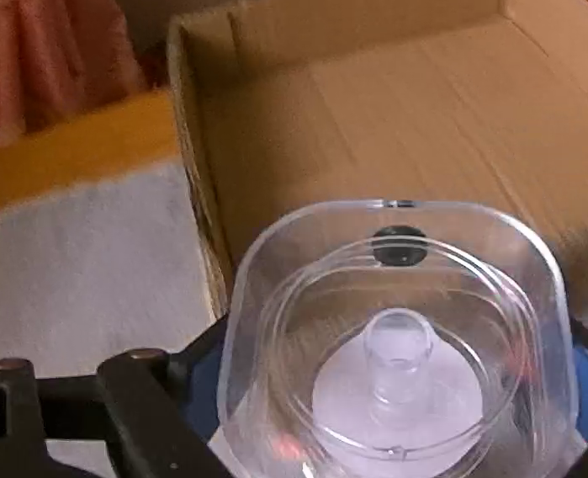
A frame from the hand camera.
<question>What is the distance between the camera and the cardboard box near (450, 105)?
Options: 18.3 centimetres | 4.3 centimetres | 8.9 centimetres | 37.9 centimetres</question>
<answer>37.9 centimetres</answer>
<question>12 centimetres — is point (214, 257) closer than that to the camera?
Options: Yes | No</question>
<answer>No</answer>
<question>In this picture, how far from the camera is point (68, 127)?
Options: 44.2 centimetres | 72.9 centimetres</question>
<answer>44.2 centimetres</answer>
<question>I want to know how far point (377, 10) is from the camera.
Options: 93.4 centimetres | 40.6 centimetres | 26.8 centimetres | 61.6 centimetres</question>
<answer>40.6 centimetres</answer>
